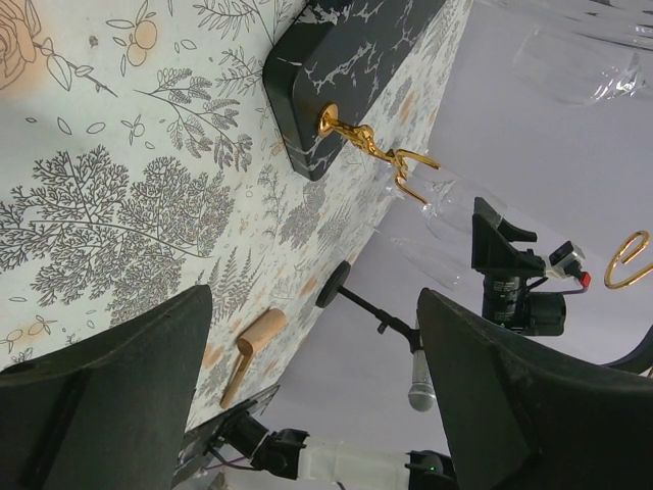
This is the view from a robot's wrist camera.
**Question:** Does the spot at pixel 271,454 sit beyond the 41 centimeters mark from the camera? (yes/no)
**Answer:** Yes.

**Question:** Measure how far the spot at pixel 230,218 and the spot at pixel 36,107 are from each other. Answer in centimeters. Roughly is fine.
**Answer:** About 16 centimeters.

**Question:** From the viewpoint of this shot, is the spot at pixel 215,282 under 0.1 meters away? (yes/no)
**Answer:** No.

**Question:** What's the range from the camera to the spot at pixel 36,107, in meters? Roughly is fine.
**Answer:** About 0.12 meters.

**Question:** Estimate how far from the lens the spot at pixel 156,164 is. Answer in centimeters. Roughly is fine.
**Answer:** About 18 centimeters.

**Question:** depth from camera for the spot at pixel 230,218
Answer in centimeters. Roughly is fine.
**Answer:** About 28 centimeters.

